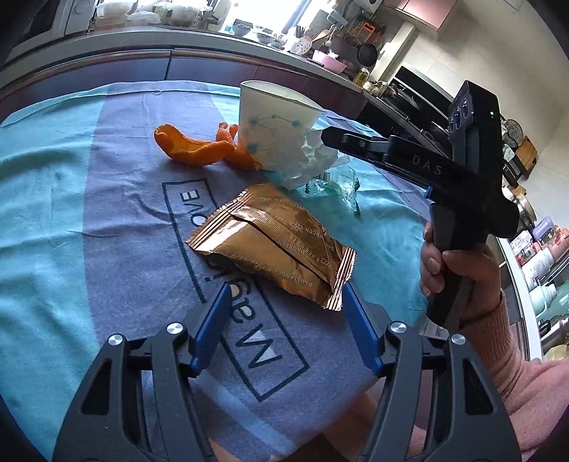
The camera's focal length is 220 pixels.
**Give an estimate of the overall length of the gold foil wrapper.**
109mm

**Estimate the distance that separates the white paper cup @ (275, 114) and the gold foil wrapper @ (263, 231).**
108mm

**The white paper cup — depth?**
175mm

